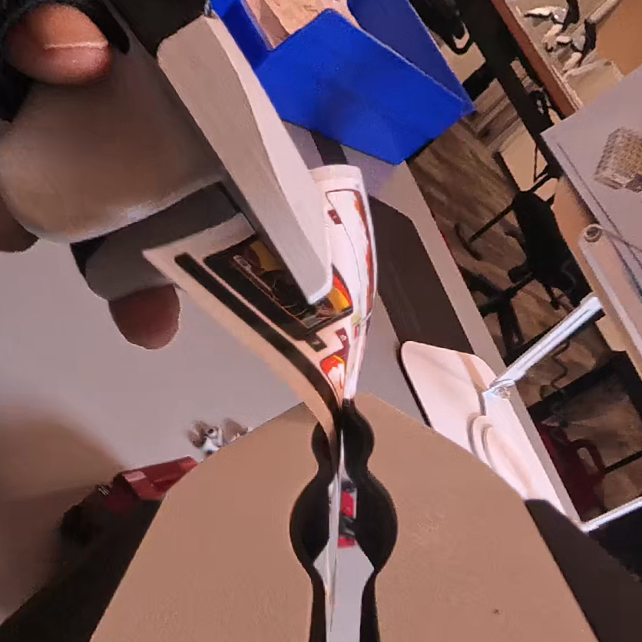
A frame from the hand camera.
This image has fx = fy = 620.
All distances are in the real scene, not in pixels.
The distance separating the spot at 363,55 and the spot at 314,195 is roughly 455 mm.
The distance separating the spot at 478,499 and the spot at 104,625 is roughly 56 mm.
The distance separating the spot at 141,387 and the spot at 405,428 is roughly 203 mm.
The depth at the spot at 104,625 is 70 mm.
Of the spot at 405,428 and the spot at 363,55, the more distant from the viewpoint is the spot at 363,55.
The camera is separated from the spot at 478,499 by 91 mm.
